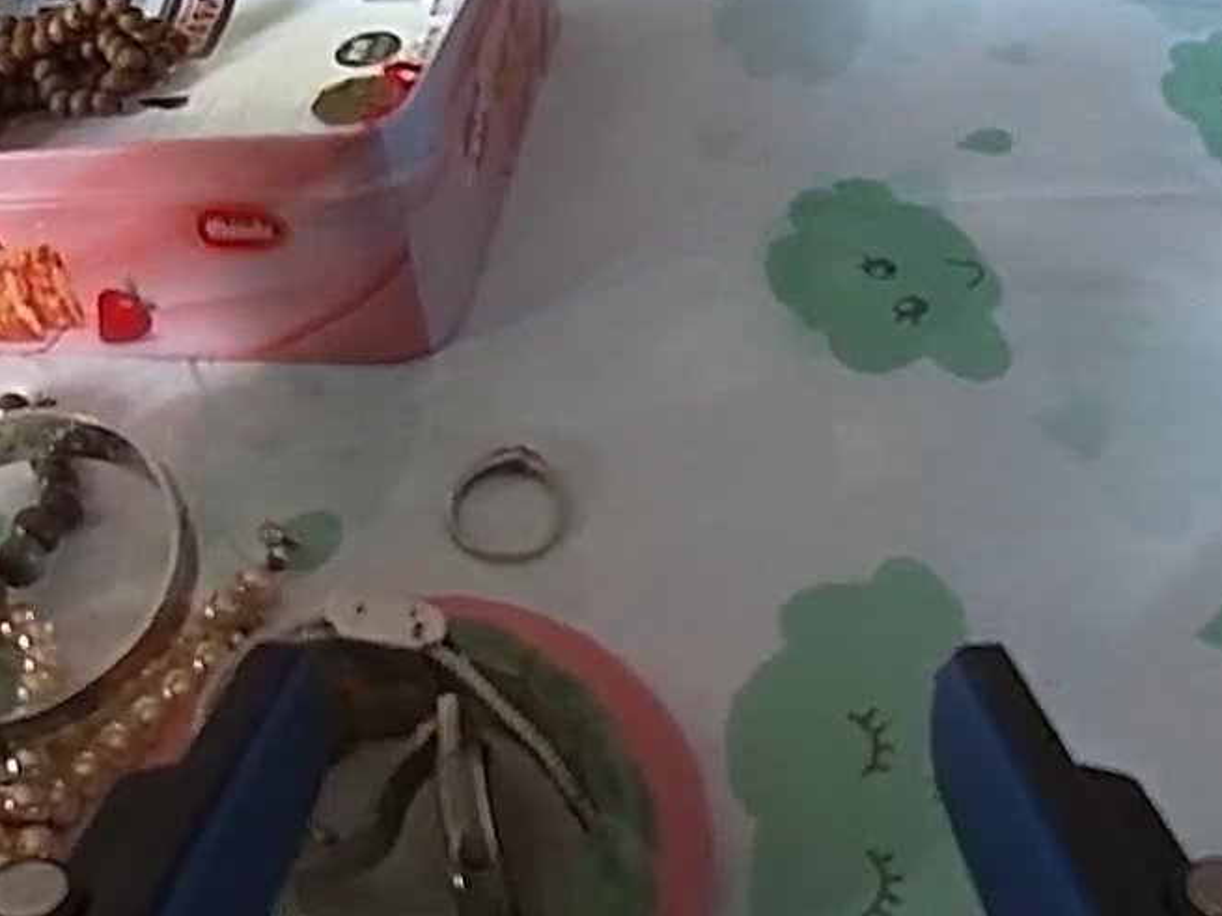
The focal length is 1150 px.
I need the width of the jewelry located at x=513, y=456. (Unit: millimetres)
20
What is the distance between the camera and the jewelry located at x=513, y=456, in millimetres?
190
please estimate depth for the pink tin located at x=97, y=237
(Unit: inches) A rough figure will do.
8
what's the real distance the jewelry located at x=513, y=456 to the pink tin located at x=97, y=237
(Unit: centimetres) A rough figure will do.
9
